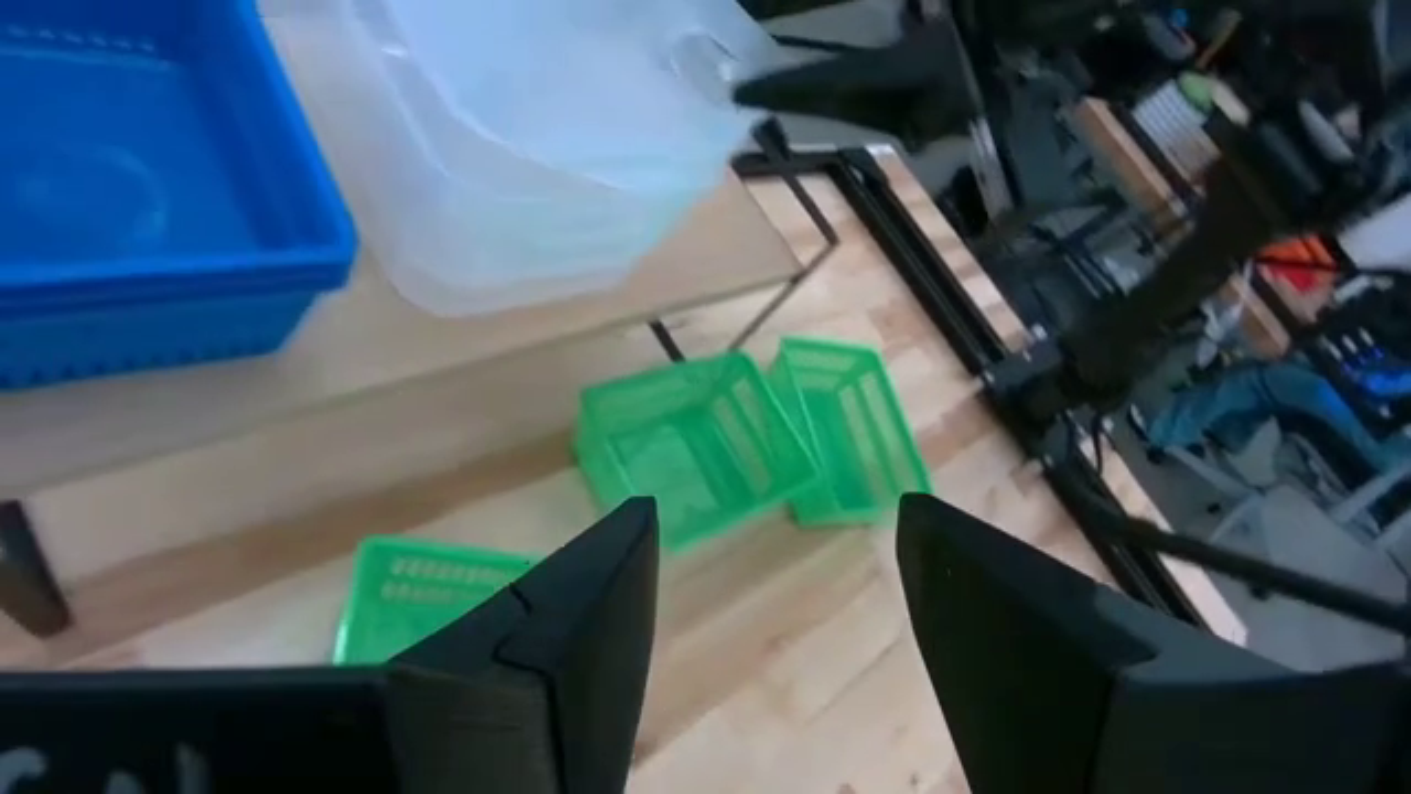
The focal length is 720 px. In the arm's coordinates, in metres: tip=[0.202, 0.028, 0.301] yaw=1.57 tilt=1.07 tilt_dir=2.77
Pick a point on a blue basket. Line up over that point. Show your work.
Blue basket: at (179, 239)
Spot straight below the gripper: (359, 769)
Error right in the picture ≈ -0.124 m
Error up in the picture ≈ 0.137 m
Picture right, in the arm's axes = (cos(yaw), sin(yaw)) = (cos(1.57), sin(1.57)) = (0.001, 1.000)
Picture up, in the arm's axes = (-sin(yaw), cos(yaw)) = (-1.000, 0.001)
Move = error right * picture right + error up * picture up = -0.124 * (0.001, 1.000) + 0.137 * (-1.000, 0.001) = (-0.137, -0.124) m
Target = tip + move = (0.202, 0.028) + (-0.137, -0.124) = (0.065, -0.096) m
Length of the move = sqrt((-0.137)^2 + (-0.124)^2) = 0.185 m
Lined up already (within 0.02 m)? 0.185 >= 0.02, so no
